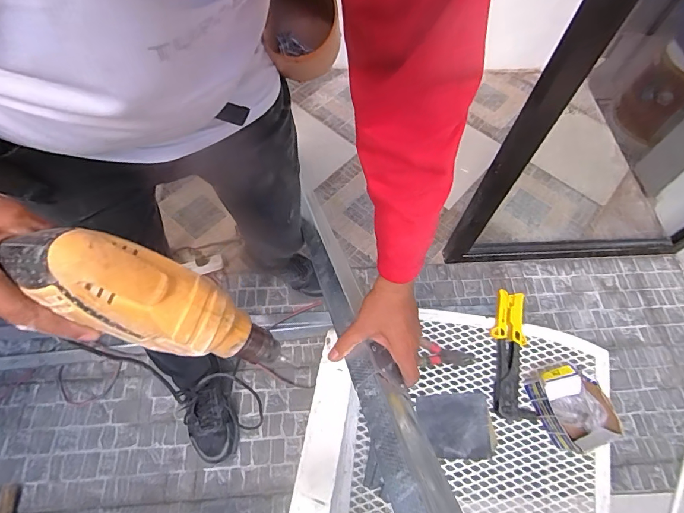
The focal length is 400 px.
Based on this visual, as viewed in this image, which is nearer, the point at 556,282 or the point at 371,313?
the point at 371,313

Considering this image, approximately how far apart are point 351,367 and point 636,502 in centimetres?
107.9

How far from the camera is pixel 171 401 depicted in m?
1.059

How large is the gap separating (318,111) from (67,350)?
4.060 ft

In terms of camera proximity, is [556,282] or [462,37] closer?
[462,37]

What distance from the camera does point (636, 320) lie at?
1.297 meters

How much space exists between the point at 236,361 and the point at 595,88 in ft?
6.327

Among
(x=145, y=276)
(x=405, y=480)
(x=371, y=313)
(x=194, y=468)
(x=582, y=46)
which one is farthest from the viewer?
(x=194, y=468)

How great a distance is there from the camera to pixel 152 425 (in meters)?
1.028

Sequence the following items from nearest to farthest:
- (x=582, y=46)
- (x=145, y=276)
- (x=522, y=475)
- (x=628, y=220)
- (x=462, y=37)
(x=145, y=276) < (x=462, y=37) < (x=582, y=46) < (x=522, y=475) < (x=628, y=220)

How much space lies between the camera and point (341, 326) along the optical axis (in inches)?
21.04

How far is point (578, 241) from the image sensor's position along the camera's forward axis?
142.2 cm

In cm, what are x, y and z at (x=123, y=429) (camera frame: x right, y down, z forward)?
(-56.0, 44.4, 102.7)

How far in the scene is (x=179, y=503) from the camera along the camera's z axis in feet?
3.137

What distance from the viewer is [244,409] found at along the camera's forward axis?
1.060 meters

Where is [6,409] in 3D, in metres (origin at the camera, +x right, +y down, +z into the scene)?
(-0.875, 0.400, 1.042)

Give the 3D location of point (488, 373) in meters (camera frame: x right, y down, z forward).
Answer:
(0.299, 0.238, 0.818)

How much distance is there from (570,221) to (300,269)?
1.021 metres

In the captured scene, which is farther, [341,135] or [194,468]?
[341,135]

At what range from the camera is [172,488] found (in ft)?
3.178

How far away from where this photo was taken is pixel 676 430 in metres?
1.121

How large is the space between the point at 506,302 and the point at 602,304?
0.686 m

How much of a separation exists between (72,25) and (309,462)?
20.28 inches
